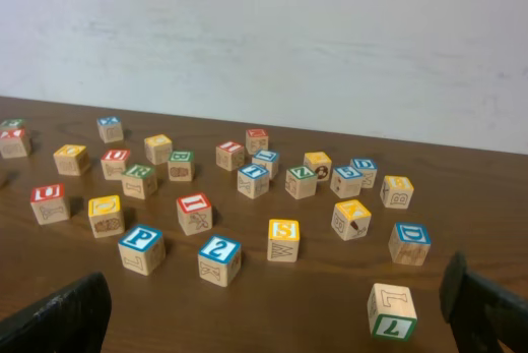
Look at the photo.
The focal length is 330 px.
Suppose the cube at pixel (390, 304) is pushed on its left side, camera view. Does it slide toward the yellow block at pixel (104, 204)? no
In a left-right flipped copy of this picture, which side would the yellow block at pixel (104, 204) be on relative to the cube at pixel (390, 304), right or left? right
